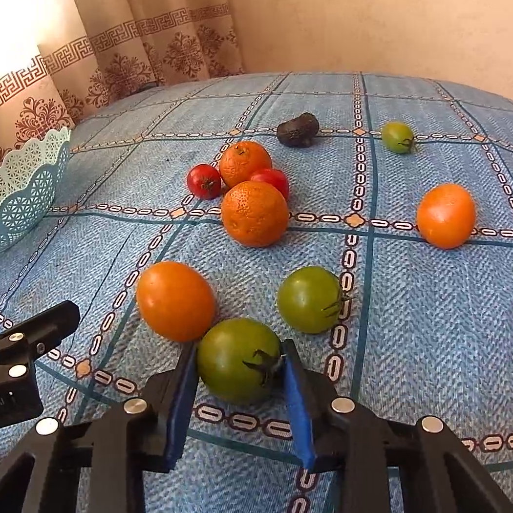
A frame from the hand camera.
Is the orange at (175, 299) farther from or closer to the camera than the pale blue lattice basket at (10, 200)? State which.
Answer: Closer
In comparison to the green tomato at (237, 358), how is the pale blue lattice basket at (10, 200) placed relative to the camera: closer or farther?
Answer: Farther
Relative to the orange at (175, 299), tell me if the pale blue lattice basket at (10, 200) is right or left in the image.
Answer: Left
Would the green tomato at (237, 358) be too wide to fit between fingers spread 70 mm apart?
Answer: No
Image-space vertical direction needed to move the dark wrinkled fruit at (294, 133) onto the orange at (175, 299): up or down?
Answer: Down
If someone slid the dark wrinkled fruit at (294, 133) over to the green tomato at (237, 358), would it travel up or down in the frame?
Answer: Down
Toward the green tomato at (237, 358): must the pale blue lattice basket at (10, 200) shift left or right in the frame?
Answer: Right
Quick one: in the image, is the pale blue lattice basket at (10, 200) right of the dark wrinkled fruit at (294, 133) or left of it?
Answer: Left
